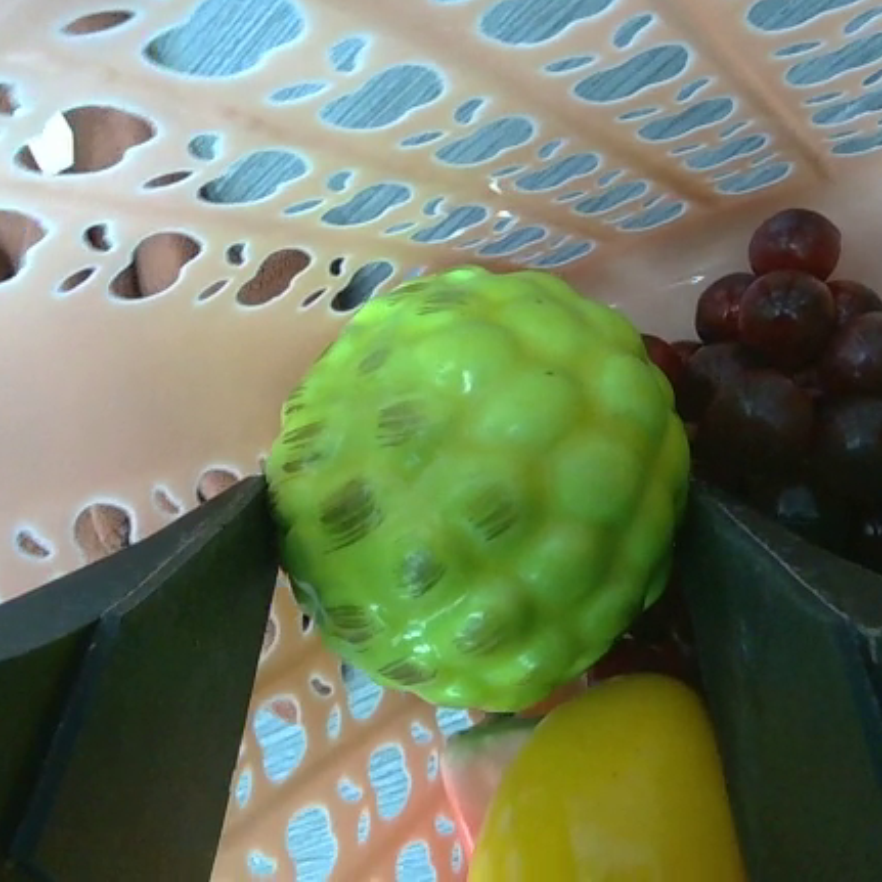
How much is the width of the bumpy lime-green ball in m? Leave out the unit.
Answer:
0.070
